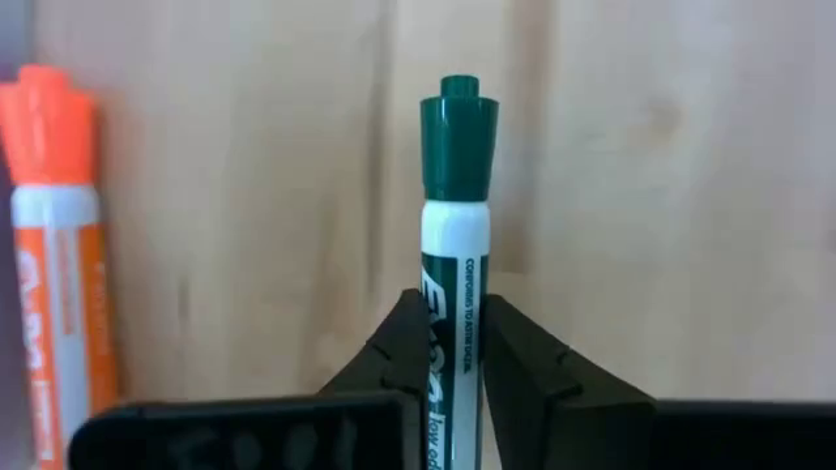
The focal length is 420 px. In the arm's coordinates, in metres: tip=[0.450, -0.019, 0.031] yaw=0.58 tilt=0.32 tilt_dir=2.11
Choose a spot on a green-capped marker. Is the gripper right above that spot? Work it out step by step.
Green-capped marker: pixel (455, 235)
Spot straight below the gripper: (460, 312)
Gap right in the image ≈ -0.003 m
Gap up in the image ≈ 0.021 m
Image right, in the arm's axes = (cos(yaw), sin(yaw)) = (cos(0.58), sin(0.58)) = (0.836, 0.548)
Image up, in the arm's axes = (-sin(yaw), cos(yaw)) = (-0.548, 0.836)
Move = gap right × image right + gap up × image up = -0.003 × (0.836, 0.548) + 0.021 × (-0.548, 0.836) = (-0.014, 0.016) m
Goal = tip + move = (0.450, -0.019) + (-0.014, 0.016) = (0.436, -0.003) m
Length of the move = √((-0.014)² + 0.016²) = 0.021 m
Lined up (within 0.02 m)? 0.021 ≥ 0.02, so no
